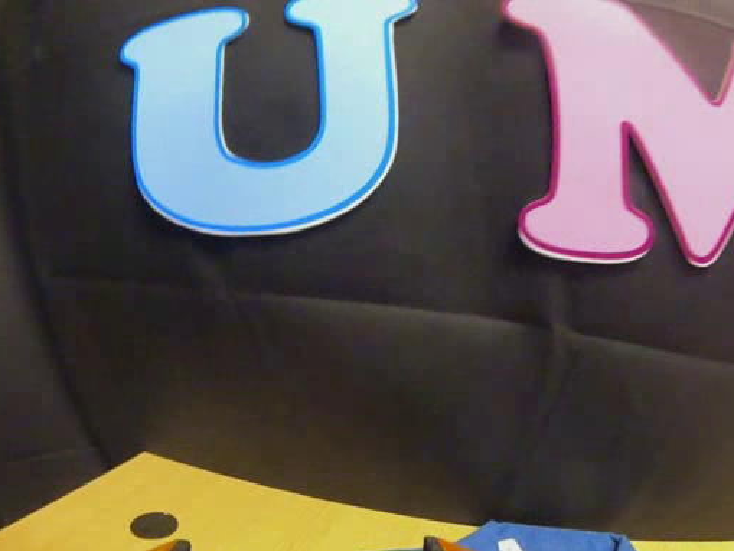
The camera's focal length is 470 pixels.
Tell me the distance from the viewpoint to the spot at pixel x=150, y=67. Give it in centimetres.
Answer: I'd say 44.7cm.
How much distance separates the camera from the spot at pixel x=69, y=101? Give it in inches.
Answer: Roughly 19.2in from the viewpoint.
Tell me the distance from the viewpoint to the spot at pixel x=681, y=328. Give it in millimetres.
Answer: 351mm or so.
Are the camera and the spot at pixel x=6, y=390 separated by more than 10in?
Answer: yes
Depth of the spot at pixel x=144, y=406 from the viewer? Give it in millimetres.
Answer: Maybe 550mm.
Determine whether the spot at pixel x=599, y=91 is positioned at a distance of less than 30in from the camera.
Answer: yes
